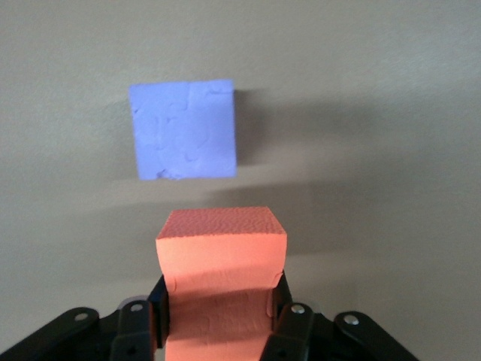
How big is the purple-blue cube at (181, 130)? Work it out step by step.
Real size ≈ 6.1 cm
Endpoints: (134, 132), (233, 128)
Size in the image = sqrt((233 - 134)^2 + (132 - 128)^2) = 99 px
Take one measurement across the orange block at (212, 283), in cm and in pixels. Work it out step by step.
Real size ≈ 5.1 cm
Endpoints: (166, 283), (276, 283)
Size in the image = 276 - 166 = 110 px
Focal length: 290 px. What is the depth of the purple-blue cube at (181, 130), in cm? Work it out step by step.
Depth = focal length * real size / size in the image = 290 * 6.1 / 99 = 17.9 cm
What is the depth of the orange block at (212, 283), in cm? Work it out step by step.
Depth = focal length * real size / size in the image = 290 * 5.1 / 110 = 13.4 cm
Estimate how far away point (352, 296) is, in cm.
27.4
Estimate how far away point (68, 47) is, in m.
0.22
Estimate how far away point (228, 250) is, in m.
0.13
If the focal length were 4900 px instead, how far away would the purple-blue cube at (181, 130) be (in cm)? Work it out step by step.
Depth = focal length * real size / size in the image = 4900 * 6.1 / 99 = 301.9 cm
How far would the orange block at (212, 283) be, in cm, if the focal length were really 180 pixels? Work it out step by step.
Depth = focal length * real size / size in the image = 180 * 5.1 / 110 = 8.3 cm
